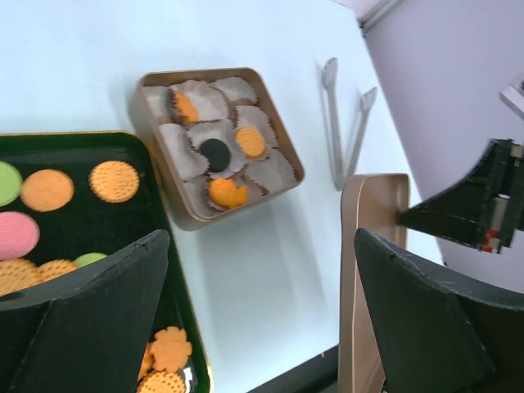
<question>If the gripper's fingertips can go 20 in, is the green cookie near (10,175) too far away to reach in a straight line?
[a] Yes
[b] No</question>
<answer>b</answer>
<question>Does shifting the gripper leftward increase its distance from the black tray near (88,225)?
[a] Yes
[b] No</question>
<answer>b</answer>
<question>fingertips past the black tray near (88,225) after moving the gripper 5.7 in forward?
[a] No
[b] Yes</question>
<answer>b</answer>
